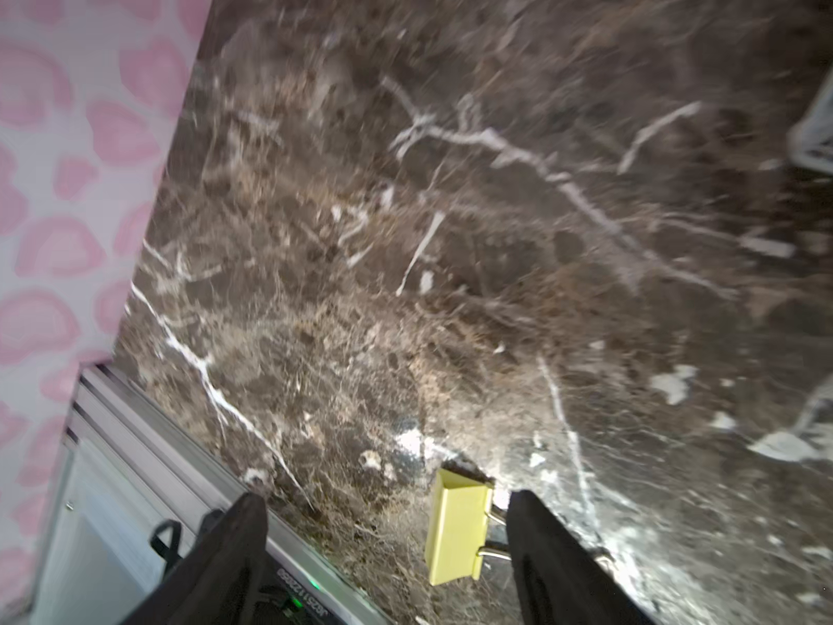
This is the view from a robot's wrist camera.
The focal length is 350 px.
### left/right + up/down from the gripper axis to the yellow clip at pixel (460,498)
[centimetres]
4.2 centimetres right, then 8.2 centimetres down.

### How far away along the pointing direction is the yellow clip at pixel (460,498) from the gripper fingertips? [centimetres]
6.7 centimetres.

